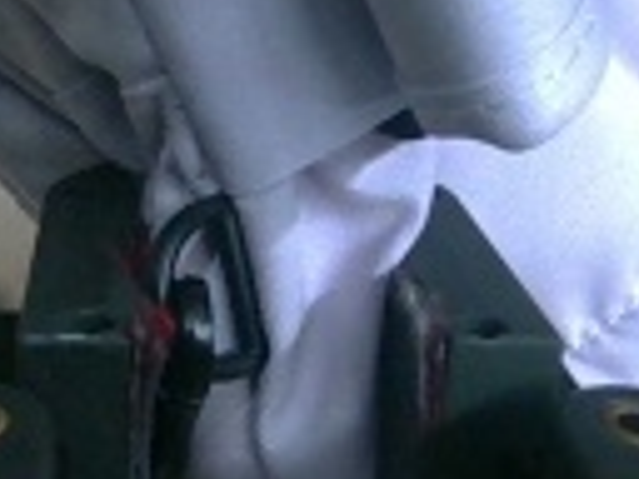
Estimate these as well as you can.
is the spot at pixel (162, 27) further away than 2 inches from cam
Answer yes or no.
=> Yes
I'm trying to tell which is farther from the camera, the spot at pixel (631, 152) or the spot at pixel (177, 17).
=> spot at pixel (631, 152)
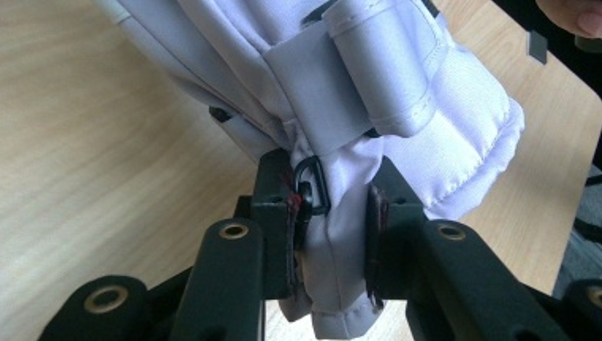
is the spot at pixel (436, 65) further away than 1 inch from cam
Answer yes or no.
=> Yes
I'm trying to tell which is farther from the camera, the spot at pixel (151, 327) or the spot at pixel (336, 252).
=> spot at pixel (336, 252)
